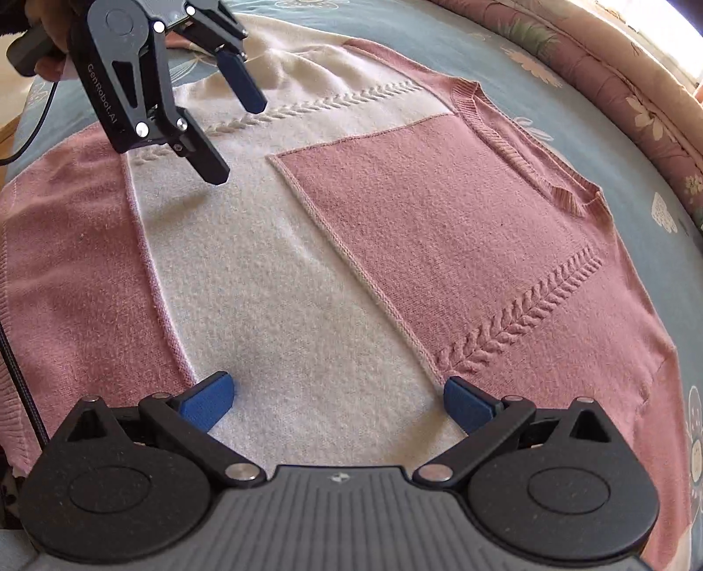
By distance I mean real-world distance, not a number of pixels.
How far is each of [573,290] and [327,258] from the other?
17.0cm

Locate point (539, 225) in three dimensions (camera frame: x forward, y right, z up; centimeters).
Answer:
(21.1, 15.1, 5.8)

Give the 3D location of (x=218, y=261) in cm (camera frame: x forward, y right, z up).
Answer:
(17.3, -6.7, 2.3)

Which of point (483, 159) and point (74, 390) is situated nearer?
point (74, 390)

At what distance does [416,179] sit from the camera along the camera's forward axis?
0.22m

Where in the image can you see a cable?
(17,387)

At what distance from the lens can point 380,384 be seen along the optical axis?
15.4cm

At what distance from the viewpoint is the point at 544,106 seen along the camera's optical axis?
0.34m

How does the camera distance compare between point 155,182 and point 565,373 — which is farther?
point 155,182

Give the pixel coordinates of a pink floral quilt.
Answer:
(615,88)

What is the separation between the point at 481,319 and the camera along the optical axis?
172mm

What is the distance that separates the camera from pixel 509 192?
22.3 cm

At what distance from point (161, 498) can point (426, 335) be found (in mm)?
145

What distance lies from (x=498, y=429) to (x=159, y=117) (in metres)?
0.19

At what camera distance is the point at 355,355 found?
0.16m

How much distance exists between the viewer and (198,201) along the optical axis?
189 millimetres

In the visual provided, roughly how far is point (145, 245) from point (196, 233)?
0.112 feet

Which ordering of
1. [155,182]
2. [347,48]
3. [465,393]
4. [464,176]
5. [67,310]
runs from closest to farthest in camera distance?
[465,393]
[67,310]
[155,182]
[464,176]
[347,48]

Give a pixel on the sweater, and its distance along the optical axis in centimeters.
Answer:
[439,245], 19.1 centimeters

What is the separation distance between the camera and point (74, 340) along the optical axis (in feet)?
0.48
